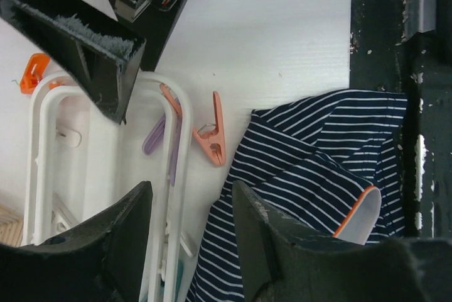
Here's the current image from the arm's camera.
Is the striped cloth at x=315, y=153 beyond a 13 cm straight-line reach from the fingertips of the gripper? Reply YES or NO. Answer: NO
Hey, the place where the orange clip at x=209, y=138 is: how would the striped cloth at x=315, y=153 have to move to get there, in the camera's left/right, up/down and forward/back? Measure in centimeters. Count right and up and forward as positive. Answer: (-7.3, +1.2, +2.2)
